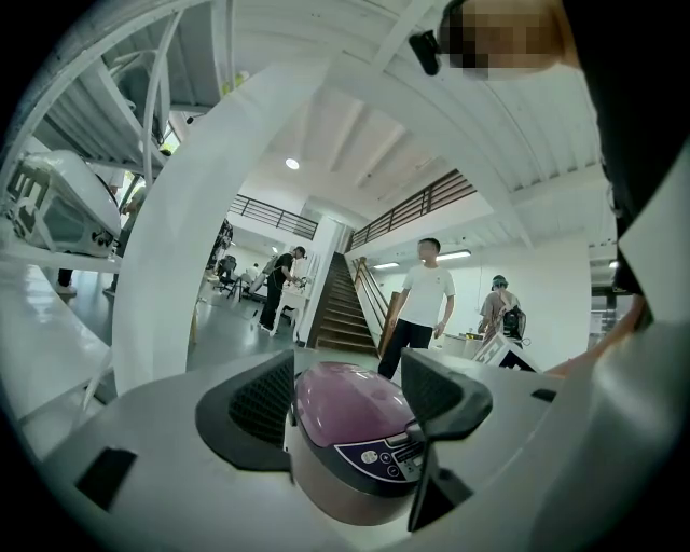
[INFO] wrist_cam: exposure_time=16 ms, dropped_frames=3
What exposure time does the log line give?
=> 16 ms
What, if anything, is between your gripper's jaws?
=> A rounded appliance with a purple lid
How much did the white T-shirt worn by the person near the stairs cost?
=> Can't tell from the photo
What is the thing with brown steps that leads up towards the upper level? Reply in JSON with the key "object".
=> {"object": "staircase"}
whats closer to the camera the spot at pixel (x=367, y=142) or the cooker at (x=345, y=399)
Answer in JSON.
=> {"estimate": "cooker at (x=345, y=399)"}
